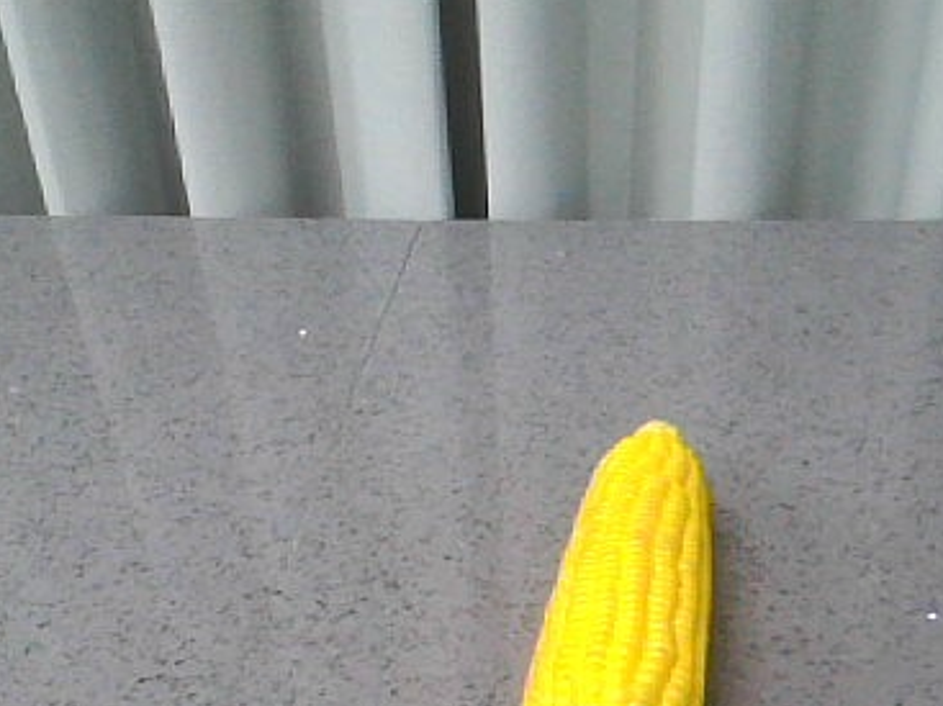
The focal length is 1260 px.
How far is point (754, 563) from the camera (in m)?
0.454
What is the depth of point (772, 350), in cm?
58.3
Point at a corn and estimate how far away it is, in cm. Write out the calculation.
Pixel: (615, 686)
Edge pixels: (553, 597), (708, 636)
Apparent size = sqrt((708 - 553)^2 + (636 - 597)^2) = 160 px
Real size ≈ 4.7 cm
Distance = focal length * real size / apparent size = 1260 * 4.7 / 160 = 37.0 cm
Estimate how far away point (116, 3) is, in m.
0.692
